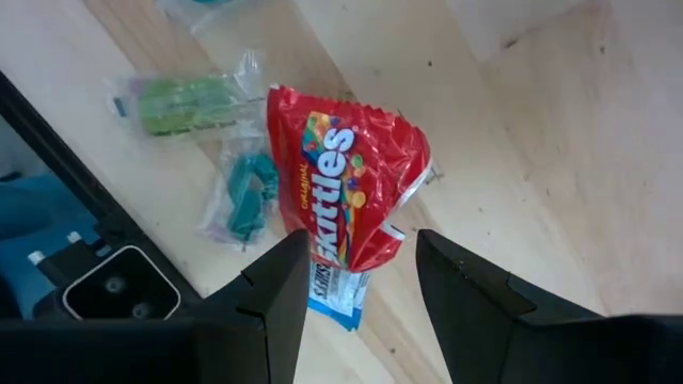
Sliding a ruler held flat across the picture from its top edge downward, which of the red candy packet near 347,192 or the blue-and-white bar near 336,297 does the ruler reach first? The red candy packet
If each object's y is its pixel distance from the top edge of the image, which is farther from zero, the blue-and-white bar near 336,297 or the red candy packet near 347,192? The blue-and-white bar
